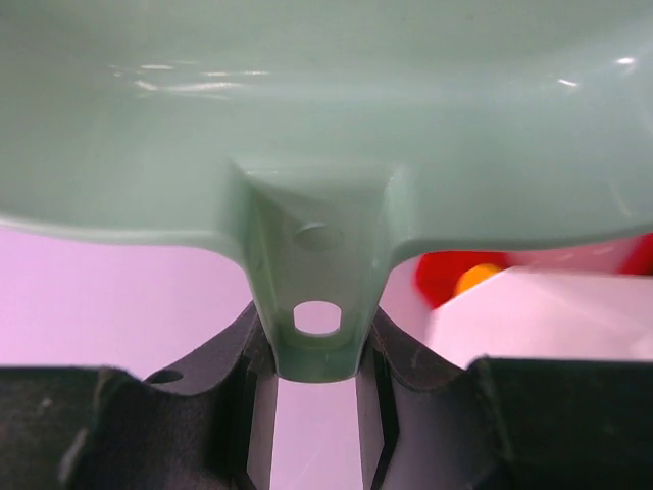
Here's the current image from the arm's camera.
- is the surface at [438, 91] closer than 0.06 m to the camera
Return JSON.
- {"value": false}
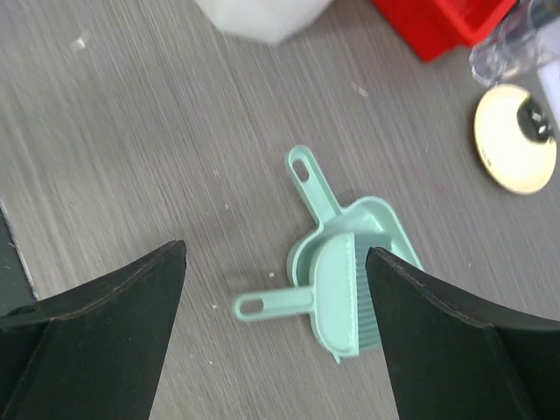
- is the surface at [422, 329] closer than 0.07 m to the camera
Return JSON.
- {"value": false}
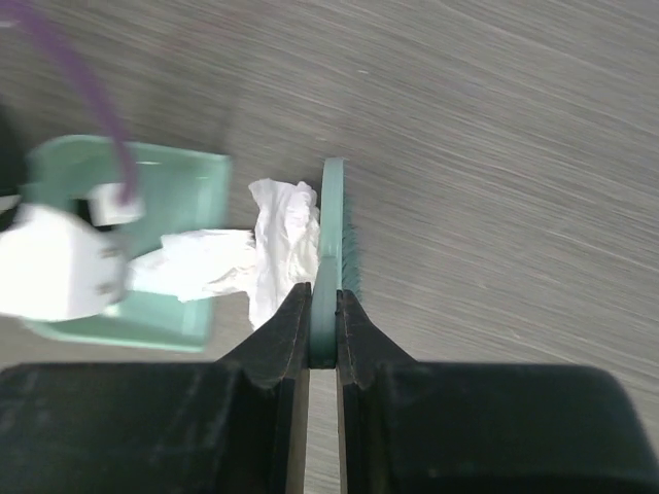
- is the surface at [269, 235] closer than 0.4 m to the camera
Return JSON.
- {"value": true}
